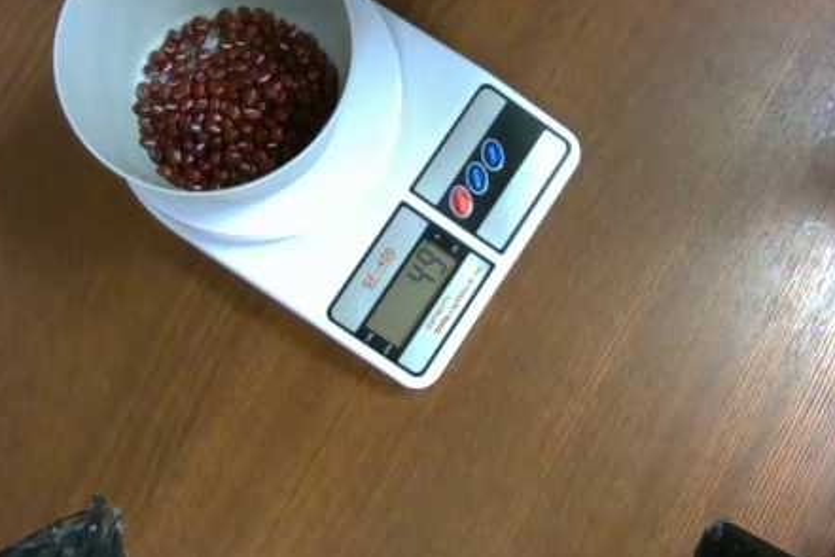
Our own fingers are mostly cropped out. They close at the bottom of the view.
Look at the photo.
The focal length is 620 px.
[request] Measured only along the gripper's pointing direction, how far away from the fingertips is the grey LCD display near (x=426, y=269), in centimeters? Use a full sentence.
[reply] To be level with the grey LCD display near (x=426, y=269), the gripper must still advance 21.3 centimeters.
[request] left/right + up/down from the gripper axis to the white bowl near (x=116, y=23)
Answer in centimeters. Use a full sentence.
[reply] To line the gripper up with the white bowl near (x=116, y=23) in its own frame, it should move 13.0 centimeters left and 7.7 centimeters up.
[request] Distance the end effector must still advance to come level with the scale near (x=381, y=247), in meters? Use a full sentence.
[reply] The axial distance from the jaws to the scale near (x=381, y=247) is 0.216 meters.
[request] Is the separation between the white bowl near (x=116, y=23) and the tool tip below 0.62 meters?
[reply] yes
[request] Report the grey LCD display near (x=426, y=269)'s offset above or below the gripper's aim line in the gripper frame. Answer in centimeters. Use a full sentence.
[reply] The up/down move of the end effector in its own frame that lines it up with the grey LCD display near (x=426, y=269) is 3.2 centimeters down.
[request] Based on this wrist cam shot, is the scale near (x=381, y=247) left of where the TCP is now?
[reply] yes
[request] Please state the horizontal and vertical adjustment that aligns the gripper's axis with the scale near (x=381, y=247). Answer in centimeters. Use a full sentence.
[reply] The alignment correction needed for the scale near (x=381, y=247) in the gripper frame is 1.7 centimeters left and 2.1 centimeters down.
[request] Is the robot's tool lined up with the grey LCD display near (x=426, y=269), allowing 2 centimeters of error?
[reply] no
